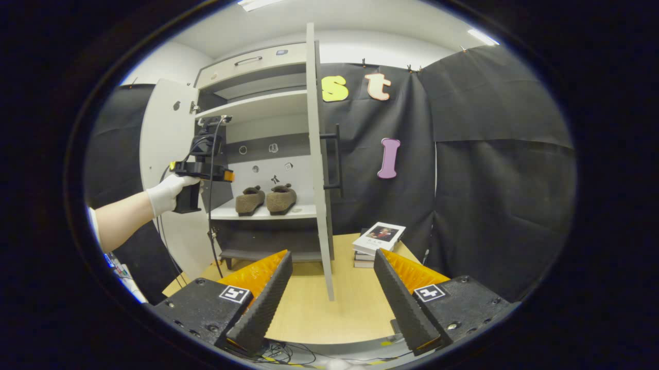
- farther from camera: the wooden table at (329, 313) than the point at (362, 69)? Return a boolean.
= false
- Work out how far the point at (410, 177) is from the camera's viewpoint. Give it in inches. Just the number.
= 41
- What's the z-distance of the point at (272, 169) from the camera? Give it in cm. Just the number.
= 80
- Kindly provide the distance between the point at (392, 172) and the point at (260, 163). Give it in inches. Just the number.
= 32
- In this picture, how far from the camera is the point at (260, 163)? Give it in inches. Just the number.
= 31
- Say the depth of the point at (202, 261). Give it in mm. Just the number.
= 419
